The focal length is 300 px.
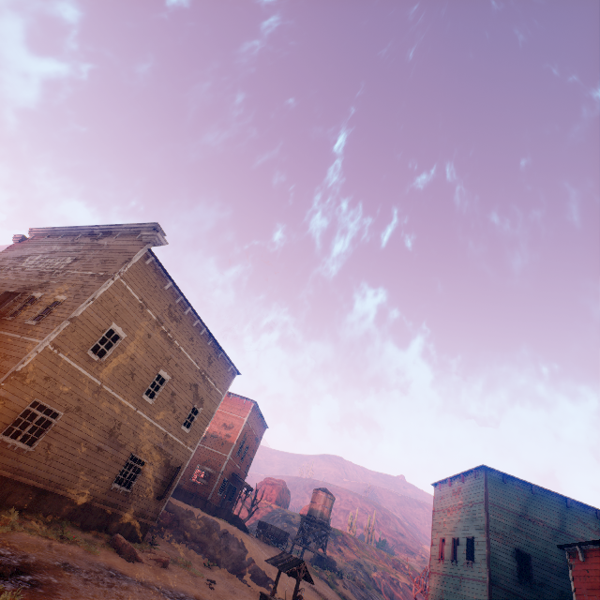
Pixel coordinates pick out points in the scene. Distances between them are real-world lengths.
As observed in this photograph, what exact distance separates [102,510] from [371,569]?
3937 cm

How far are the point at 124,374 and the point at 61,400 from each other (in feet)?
9.05

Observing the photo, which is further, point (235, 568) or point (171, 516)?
point (171, 516)

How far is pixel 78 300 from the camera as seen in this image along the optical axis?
43.9 feet

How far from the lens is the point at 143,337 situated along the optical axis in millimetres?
15734

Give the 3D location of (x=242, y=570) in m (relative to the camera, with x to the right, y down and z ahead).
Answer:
(-3.70, 17.37, 19.27)

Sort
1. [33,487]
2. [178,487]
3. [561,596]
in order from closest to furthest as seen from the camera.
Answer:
[33,487]
[561,596]
[178,487]

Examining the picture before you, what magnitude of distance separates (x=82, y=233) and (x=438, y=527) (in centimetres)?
3353

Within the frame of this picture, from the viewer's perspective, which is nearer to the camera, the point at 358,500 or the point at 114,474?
the point at 114,474

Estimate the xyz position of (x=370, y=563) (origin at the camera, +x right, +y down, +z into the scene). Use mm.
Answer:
(9460, 35270, 40094)

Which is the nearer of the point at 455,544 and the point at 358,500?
the point at 455,544

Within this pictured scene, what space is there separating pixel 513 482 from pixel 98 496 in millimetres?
24552

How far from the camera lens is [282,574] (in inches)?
828

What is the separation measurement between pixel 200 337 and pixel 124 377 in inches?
209

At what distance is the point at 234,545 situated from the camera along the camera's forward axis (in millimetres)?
21125

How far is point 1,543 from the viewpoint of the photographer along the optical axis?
8.01m

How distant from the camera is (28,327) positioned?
12.8 metres

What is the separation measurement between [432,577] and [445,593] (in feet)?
7.51

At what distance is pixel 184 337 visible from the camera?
18297mm

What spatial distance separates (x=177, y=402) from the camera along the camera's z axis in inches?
717

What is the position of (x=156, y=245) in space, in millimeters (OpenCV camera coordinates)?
(-7608, -2899, 15859)

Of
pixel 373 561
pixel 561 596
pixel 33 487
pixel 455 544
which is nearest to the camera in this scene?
pixel 33 487

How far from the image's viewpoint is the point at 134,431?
617 inches
